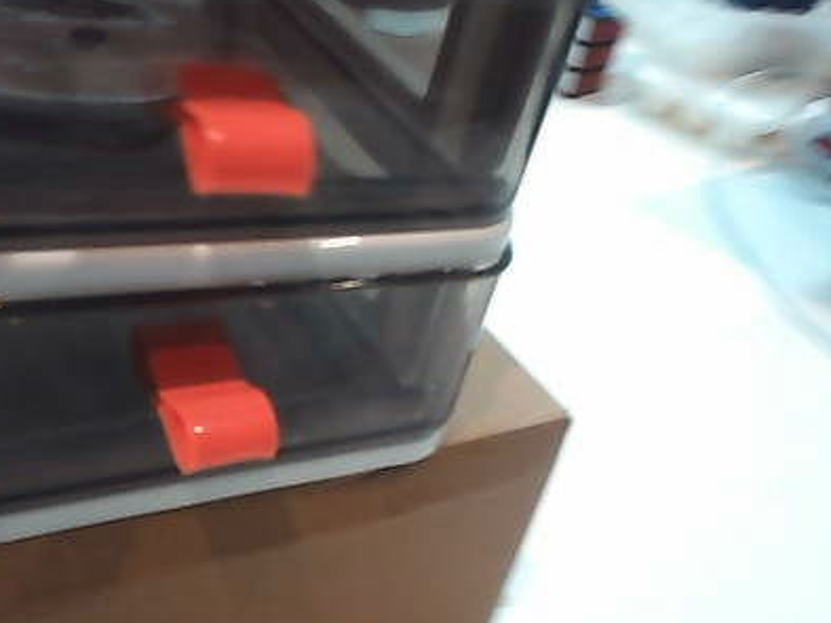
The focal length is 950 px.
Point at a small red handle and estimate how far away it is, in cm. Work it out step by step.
Position in the image: (214, 425)
Edges: (189, 323), (230, 463)
Apparent span = sqrt((230 - 189)^2 + (463 - 323)^2) = 146 px
Actual span: about 2.6 cm
Depth = focal length * actual span / apparent span = 950 * 2.6 / 146 = 16.9 cm
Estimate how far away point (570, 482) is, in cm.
35.9
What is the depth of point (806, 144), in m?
0.699
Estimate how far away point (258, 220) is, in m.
0.158
